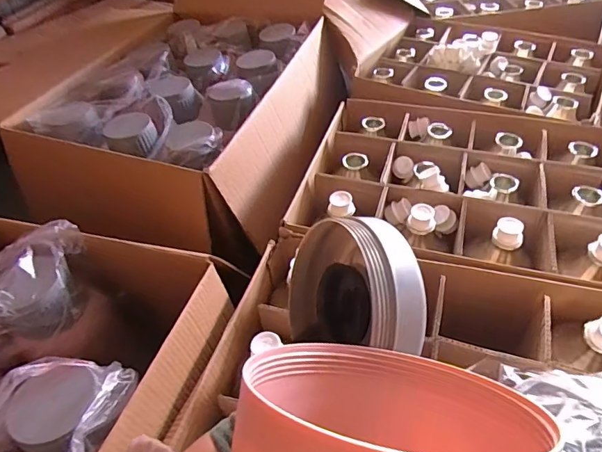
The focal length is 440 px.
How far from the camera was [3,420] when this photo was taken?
49.5 cm

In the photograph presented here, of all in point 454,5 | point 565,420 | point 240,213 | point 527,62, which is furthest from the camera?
point 454,5

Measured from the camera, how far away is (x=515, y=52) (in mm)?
1105

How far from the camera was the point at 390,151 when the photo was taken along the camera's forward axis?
85.5 cm

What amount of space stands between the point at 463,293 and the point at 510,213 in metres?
0.159

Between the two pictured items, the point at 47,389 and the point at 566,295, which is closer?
the point at 47,389

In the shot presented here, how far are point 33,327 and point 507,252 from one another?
0.694 m

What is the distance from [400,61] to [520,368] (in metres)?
0.853

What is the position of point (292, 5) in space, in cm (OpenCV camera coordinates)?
(-1.9, -55.3, 113.0)

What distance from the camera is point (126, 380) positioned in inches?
20.28

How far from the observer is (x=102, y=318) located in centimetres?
68.4

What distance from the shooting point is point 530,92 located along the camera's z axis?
37.78 inches

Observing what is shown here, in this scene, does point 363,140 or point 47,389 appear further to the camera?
point 363,140

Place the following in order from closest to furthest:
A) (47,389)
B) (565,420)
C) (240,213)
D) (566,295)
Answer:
1. (565,420)
2. (47,389)
3. (566,295)
4. (240,213)

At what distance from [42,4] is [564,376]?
5.454 feet

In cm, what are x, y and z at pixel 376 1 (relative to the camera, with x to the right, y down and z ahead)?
(21.3, -62.4, 123.0)

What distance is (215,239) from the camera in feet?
2.679

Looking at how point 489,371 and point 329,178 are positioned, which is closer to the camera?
point 489,371

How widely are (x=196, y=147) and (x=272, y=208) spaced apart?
21.0cm

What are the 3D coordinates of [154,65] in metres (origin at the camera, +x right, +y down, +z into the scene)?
(-0.321, -0.354, 1.012)

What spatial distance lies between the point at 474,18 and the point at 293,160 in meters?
0.742

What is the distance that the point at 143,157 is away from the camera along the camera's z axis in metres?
0.864

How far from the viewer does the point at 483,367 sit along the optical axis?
0.545m
